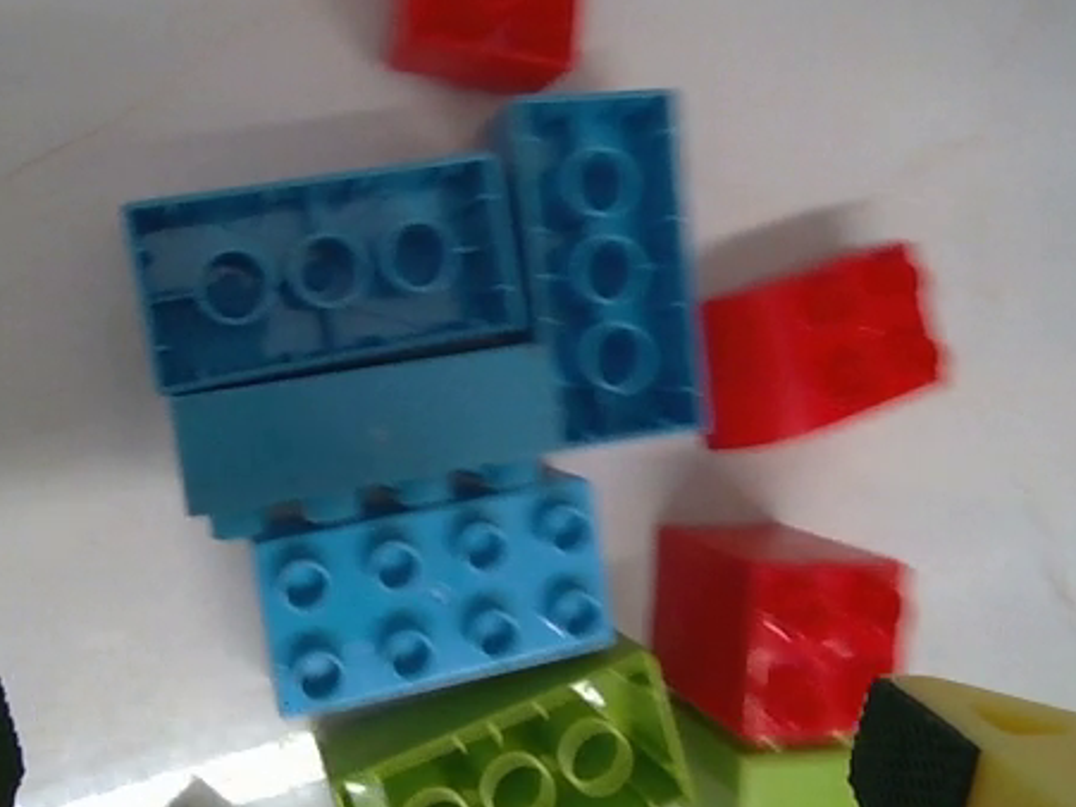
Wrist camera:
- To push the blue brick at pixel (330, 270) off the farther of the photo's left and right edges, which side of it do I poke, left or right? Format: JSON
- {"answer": "left"}
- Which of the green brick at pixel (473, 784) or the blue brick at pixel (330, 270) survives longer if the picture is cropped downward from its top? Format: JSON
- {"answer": "the green brick"}
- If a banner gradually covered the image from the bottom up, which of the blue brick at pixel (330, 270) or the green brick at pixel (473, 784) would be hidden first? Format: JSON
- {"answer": "the green brick"}
